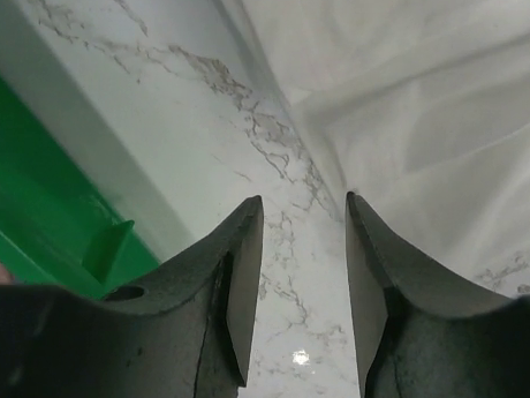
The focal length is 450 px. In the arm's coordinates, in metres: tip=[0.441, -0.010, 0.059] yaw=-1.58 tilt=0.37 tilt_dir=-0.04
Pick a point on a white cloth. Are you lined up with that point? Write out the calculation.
White cloth: at (457, 28)
Where the gripper would land: (301, 139)
Offset right in the image ≈ 0.059 m
Offset up in the image ≈ 0.047 m
Image right, in the arm's axes = (cos(yaw), sin(yaw)) = (cos(-1.58), sin(-1.58)) = (-0.009, -1.000)
Image up, in the arm's axes = (-sin(yaw), cos(yaw)) = (1.000, -0.009)
Move = offset right * image right + offset up * image up = 0.059 * (-0.009, -1.000) + 0.047 * (1.000, -0.009) = (0.046, -0.059) m
Target = tip + move = (0.441, -0.010) + (0.046, -0.059) = (0.487, -0.069) m
Length of the move = sqrt(0.046^2 + (-0.059)^2) = 0.075 m
Lined up (within 0.02 m)? 0.075 >= 0.02, so no
